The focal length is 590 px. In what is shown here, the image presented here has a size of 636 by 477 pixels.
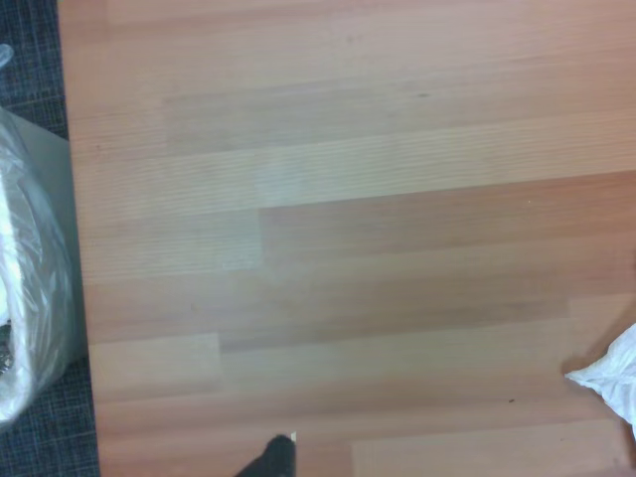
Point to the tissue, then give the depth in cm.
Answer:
(608, 375), 44.5 cm

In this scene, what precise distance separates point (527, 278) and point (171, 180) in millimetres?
278

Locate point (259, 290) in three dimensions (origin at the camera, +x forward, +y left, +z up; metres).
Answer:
(0.447, 0.050, -0.037)

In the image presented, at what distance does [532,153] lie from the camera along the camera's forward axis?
0.46 meters

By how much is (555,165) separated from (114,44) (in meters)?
0.35

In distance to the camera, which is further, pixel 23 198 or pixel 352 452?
pixel 23 198

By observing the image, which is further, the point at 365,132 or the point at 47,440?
the point at 47,440

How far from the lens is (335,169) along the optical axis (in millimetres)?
452

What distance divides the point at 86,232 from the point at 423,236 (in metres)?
0.25

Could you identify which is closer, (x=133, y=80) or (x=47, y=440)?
(x=133, y=80)

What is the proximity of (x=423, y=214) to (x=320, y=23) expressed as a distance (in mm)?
166

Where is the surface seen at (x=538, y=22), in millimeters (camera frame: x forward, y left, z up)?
(457, -161, 167)

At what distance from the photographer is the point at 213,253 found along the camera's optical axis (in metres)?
0.45

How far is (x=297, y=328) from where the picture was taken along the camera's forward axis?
44.6 centimetres

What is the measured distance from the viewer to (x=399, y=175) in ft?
1.48

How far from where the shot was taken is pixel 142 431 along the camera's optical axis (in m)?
0.44

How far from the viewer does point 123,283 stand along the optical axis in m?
0.45

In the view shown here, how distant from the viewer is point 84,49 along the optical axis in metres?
0.46
